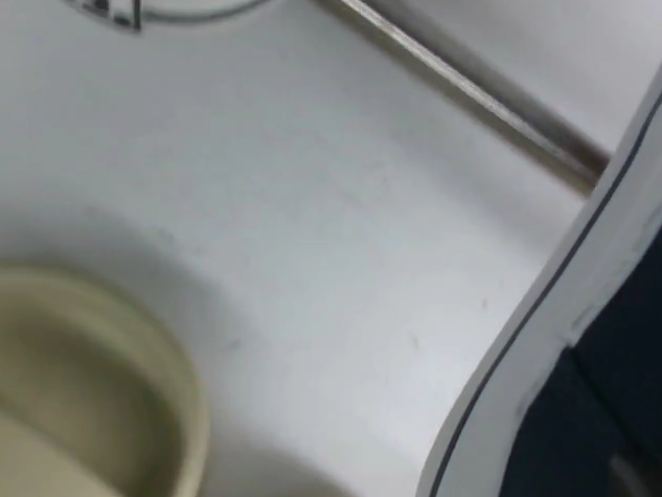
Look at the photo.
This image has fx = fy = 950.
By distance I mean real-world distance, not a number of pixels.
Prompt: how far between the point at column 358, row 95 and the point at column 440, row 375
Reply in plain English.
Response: Straight line: 3 inches.

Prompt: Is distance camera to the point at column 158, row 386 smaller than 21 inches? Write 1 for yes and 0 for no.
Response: 1

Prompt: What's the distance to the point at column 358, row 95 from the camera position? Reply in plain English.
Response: Maybe 11 inches.

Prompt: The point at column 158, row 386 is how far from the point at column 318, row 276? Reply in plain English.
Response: About 2 inches, straight-line.

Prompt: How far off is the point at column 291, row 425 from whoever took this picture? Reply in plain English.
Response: Roughly 10 inches.

